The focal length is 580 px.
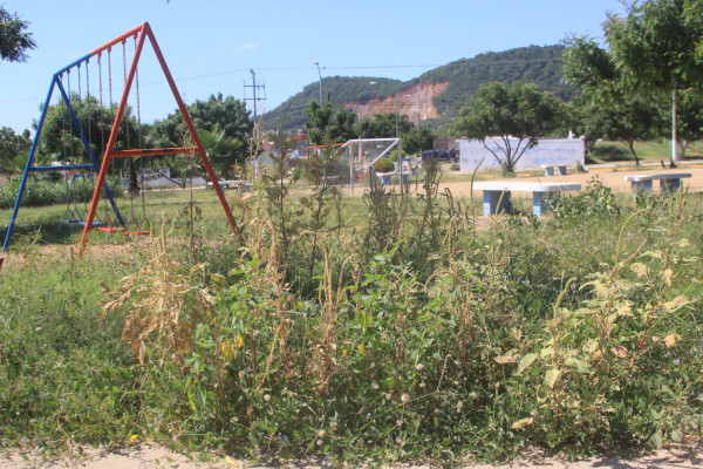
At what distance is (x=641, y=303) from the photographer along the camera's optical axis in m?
3.30

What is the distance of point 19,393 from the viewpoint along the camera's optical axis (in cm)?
290

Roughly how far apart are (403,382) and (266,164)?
6.33ft

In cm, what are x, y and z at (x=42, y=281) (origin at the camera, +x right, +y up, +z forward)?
(-238, -37, 449)

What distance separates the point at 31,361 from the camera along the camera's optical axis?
3.14 m

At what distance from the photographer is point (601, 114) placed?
43.7 m

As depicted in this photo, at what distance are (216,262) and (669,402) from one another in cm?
316

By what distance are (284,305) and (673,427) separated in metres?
1.78

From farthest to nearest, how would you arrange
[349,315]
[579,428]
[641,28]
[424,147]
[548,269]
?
[424,147]
[641,28]
[548,269]
[349,315]
[579,428]

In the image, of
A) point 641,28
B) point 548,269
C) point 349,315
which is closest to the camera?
point 349,315

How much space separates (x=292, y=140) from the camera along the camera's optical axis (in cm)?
375

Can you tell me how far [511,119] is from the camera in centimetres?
3716

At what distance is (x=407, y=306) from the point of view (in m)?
2.80

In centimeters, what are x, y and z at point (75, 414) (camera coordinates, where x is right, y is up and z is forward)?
(-129, -84, 274)

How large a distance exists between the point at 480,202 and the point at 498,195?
369 millimetres

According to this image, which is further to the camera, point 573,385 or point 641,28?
point 641,28

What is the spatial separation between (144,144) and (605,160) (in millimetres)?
41855

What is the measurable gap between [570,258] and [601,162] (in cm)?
5243

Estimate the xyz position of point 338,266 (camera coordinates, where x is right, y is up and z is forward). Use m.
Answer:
(-0.10, -0.23, 4.18)

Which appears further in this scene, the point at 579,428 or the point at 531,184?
the point at 531,184

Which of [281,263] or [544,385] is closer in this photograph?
[544,385]

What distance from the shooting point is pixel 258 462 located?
2490 mm

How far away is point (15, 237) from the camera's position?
9023 mm
